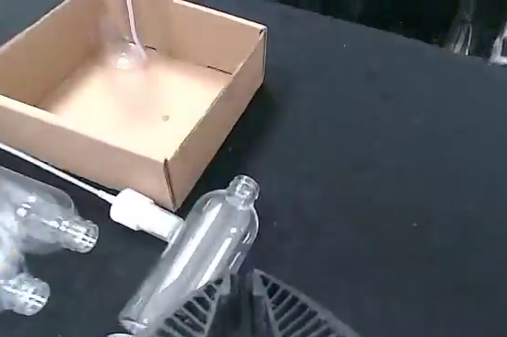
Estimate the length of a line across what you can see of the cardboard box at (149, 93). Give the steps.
Actual size ≈ 15.1 cm
Opposite edges: (6, 42), (234, 124)
Apparent size = √((234 - 6)² + (124 - 42)²) = 242 px
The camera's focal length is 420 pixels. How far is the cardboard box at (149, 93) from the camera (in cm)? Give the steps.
Distance from the camera = focal length · actual size / apparent size = 420 · 15.1 / 242 = 26.2 cm
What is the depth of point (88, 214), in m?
0.259
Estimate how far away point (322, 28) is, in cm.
36.6
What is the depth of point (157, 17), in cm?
31.4
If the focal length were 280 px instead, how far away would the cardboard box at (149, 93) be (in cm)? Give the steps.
Distance from the camera = focal length · actual size / apparent size = 280 · 15.1 / 242 = 17.5 cm
